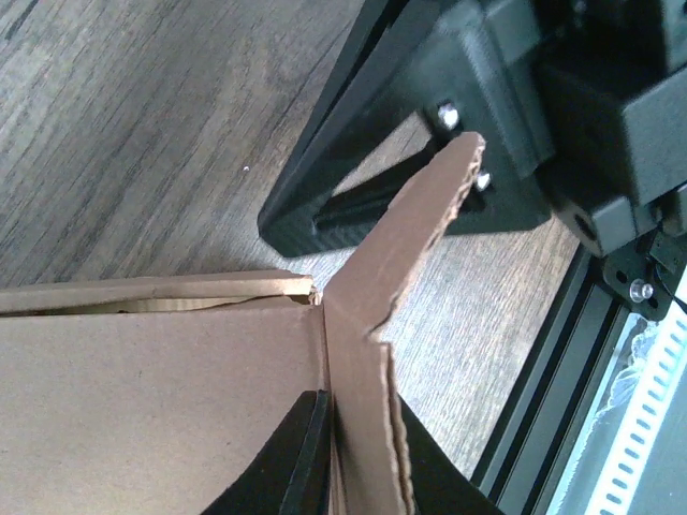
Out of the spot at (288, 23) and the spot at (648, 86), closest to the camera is the spot at (648, 86).
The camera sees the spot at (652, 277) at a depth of 28.0 centimetres.
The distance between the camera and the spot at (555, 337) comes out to 26.5 centimetres.
